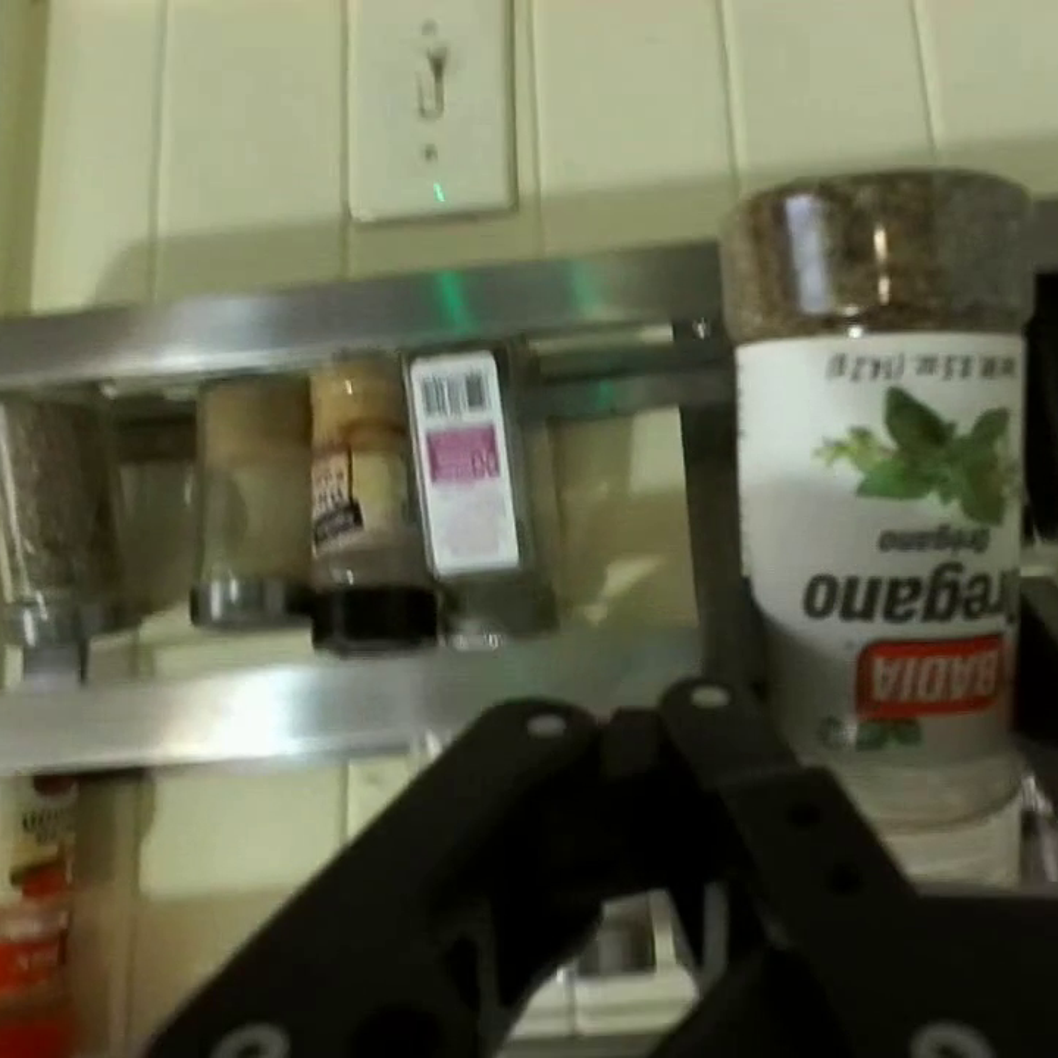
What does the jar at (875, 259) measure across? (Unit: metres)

Somewhere near 0.038m.

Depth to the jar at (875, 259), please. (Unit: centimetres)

The camera is 13.9cm from the jar at (875, 259).

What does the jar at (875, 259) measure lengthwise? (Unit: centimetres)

Approximately 8.6cm.

